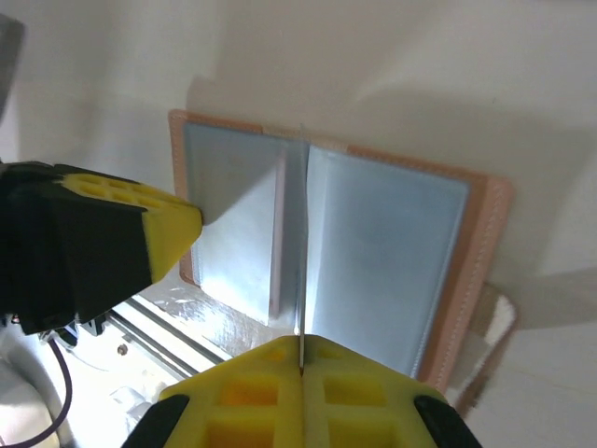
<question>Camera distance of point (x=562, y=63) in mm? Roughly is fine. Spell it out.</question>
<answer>one hundred millimetres</answer>
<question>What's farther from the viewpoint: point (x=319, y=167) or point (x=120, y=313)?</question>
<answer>point (x=120, y=313)</answer>
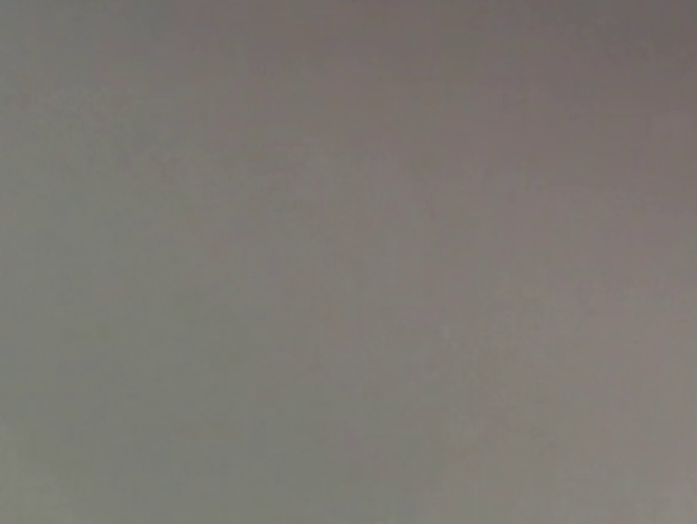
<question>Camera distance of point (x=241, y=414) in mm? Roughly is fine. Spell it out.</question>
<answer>one hundred twenty-seven millimetres</answer>
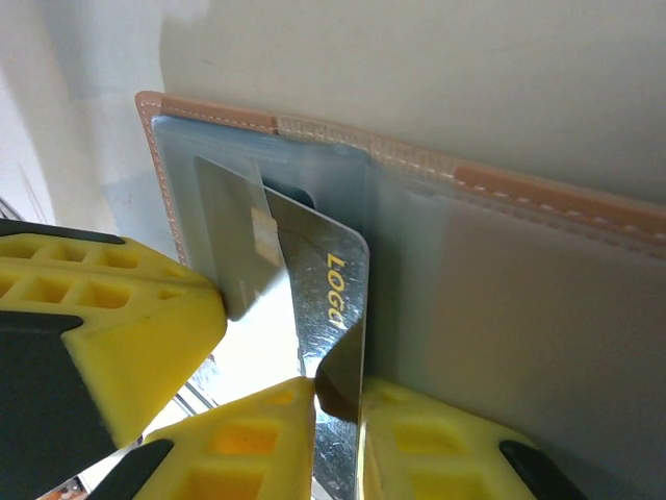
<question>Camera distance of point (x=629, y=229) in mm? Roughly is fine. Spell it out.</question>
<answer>forty-nine millimetres</answer>
